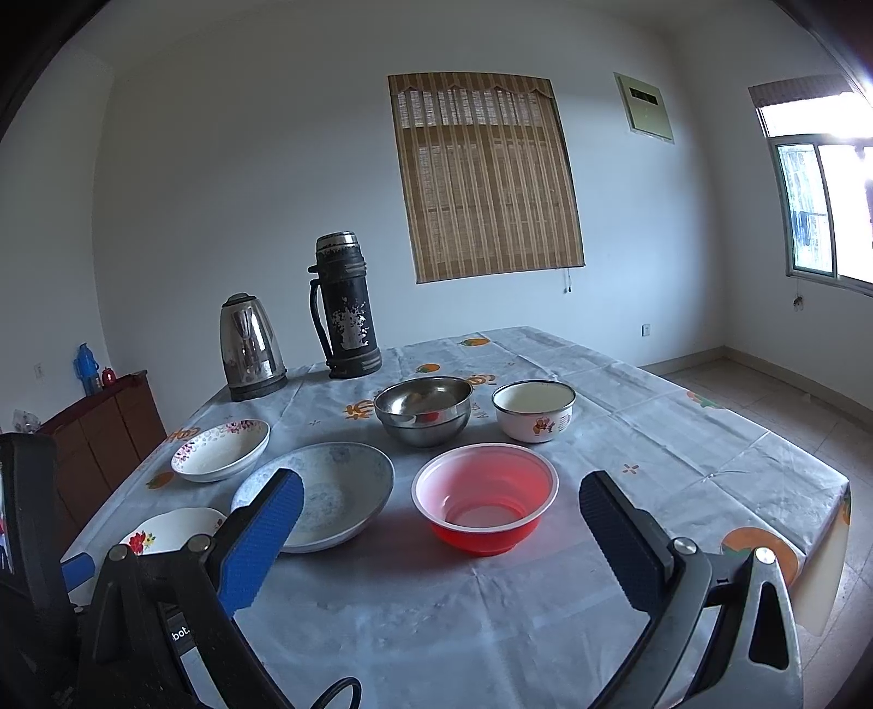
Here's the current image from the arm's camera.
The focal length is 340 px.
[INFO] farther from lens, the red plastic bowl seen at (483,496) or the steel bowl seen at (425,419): the steel bowl
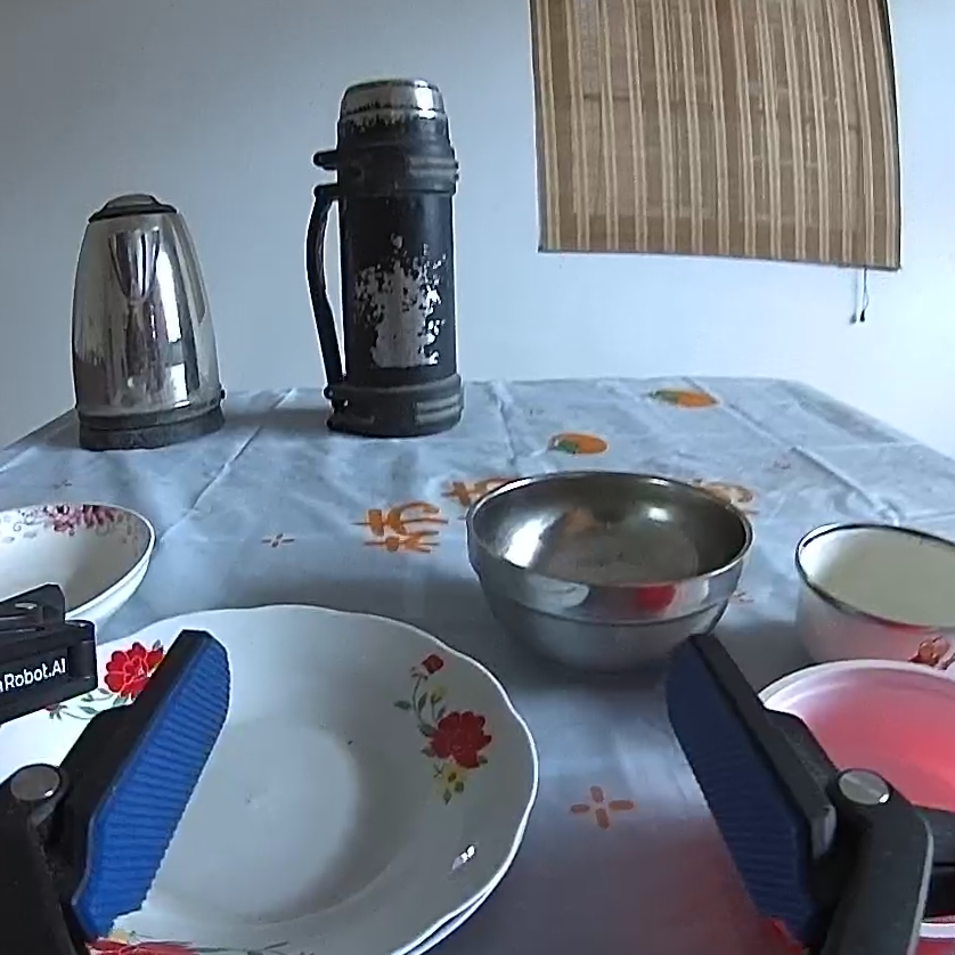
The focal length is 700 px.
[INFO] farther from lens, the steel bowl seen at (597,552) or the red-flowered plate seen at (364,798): the steel bowl
